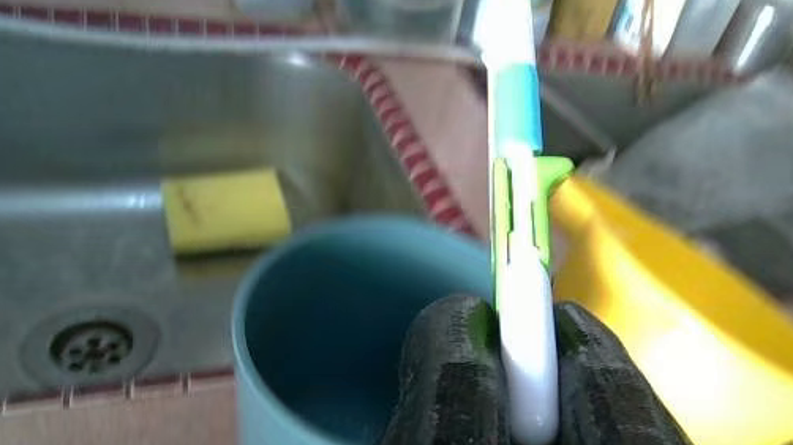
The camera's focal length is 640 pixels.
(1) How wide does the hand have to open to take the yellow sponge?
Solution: Somewhere near 0.091 m.
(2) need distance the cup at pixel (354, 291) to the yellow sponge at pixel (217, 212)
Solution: Approximately 0.353 m.
